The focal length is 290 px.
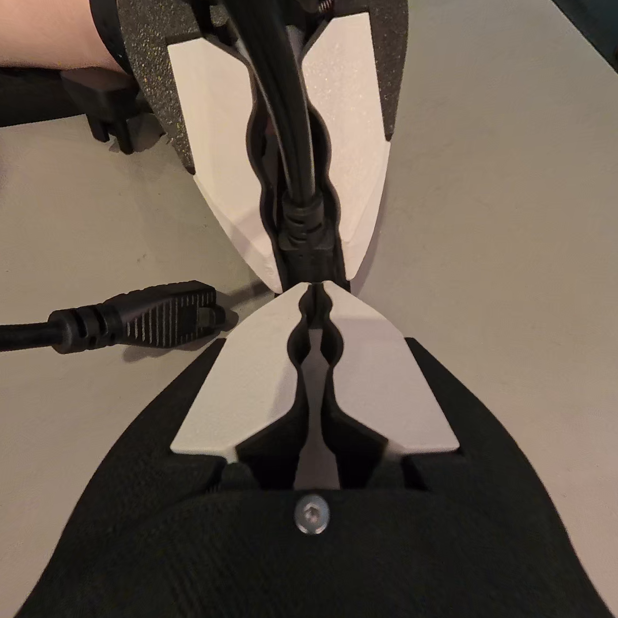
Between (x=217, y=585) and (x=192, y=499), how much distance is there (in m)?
0.01

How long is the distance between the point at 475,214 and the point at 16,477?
0.940 ft

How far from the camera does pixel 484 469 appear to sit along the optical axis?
60mm

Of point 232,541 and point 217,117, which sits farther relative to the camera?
point 217,117

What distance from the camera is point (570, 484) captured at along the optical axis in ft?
0.43

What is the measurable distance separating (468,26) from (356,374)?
34.4 centimetres

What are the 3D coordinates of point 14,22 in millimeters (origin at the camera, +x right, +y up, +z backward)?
(-190, 186, -196)

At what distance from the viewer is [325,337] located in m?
0.10

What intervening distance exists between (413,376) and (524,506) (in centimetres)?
3.5

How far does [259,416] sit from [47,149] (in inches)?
10.98

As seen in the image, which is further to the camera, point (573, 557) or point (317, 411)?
point (317, 411)

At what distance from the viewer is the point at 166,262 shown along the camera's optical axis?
0.606 feet

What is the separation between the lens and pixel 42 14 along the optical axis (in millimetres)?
190

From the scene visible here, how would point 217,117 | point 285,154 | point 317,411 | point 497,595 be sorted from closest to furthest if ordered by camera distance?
point 497,595 → point 285,154 → point 217,117 → point 317,411

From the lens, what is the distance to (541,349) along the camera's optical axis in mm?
153

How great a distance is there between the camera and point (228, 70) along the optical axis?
103 millimetres

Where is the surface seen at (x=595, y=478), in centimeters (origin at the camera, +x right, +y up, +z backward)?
(13.1, -7.7, -13.1)

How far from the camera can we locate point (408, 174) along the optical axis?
0.657ft

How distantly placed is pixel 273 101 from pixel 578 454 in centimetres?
19.0

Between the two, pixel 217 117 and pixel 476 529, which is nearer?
pixel 476 529

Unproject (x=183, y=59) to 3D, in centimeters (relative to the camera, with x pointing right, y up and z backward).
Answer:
(-4.3, 8.6, -10.2)

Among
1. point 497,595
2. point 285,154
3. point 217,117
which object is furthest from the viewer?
point 217,117

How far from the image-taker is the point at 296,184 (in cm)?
9.1
